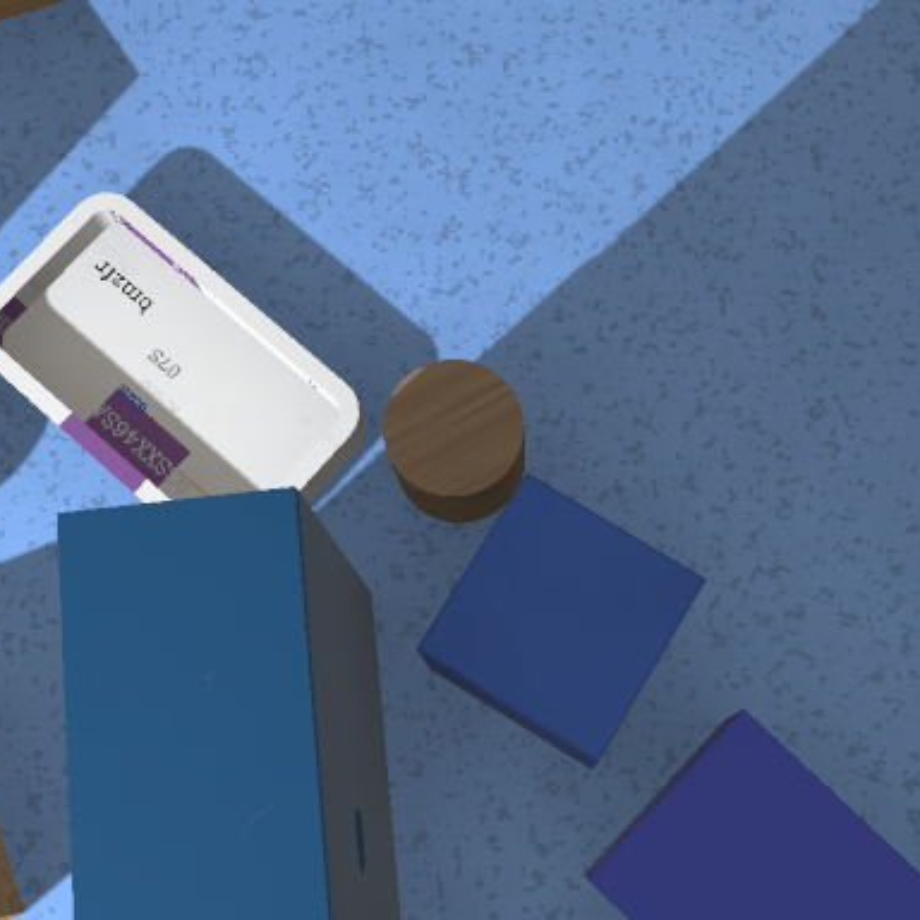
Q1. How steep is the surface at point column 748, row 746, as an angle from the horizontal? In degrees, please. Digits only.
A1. 0

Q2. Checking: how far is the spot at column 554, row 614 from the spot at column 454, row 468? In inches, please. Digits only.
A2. 2

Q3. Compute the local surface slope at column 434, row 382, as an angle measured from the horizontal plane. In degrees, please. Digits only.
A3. 0

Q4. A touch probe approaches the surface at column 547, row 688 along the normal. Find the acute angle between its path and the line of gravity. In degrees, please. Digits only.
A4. 0

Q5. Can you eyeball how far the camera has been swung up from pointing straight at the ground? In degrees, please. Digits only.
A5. 14

